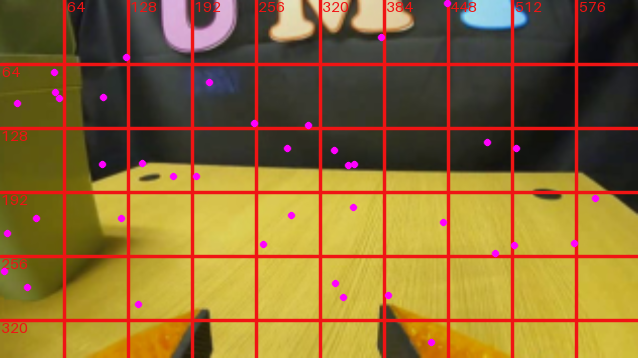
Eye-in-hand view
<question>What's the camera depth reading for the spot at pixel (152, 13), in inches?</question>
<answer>35.3 inches</answer>
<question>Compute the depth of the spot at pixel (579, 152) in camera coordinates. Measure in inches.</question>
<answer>26.6 inches</answer>
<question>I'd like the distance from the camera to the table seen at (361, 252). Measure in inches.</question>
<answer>16.1 inches</answer>
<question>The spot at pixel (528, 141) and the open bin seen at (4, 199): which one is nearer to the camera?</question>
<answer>The open bin seen at (4, 199)</answer>
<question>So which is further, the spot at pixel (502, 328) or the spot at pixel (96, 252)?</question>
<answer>The spot at pixel (96, 252)</answer>
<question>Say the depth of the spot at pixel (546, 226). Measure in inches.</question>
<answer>17.1 inches</answer>
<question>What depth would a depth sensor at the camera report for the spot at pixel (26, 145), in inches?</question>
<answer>10.4 inches</answer>
